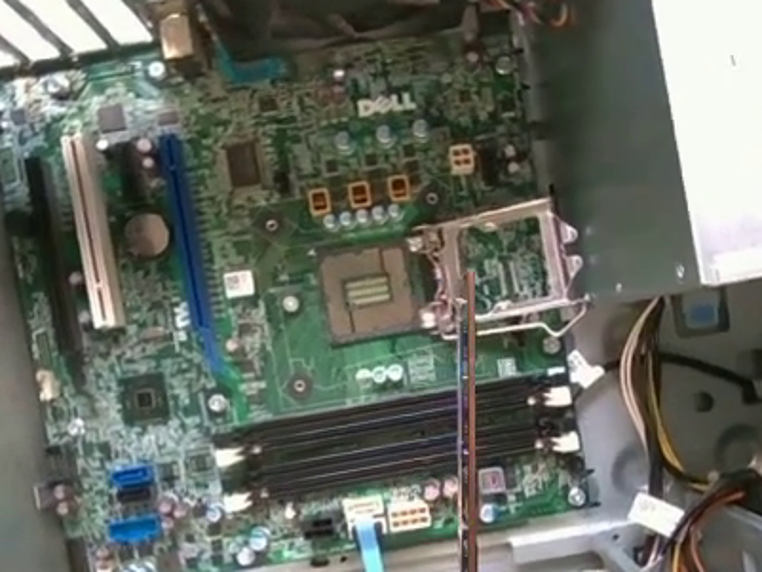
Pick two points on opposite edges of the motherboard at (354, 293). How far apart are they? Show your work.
True size ~ 25.1 cm
Opposite edges: (29, 336), (576, 265)
Apparent size = sqrt((576 - 29)**2 + (336 - 265)**2) = 552 px
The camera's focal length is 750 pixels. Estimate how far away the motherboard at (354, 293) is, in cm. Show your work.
Distance from the camera = focal length * true size / apparent size = 750 * 25.1 / 552 = 34.1 cm
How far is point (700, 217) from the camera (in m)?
0.21
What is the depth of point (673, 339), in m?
0.36
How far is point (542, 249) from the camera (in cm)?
35.0
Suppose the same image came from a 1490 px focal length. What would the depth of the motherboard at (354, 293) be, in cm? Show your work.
Distance from the camera = focal length * true size / apparent size = 1490 * 25.1 / 552 = 67.8 cm
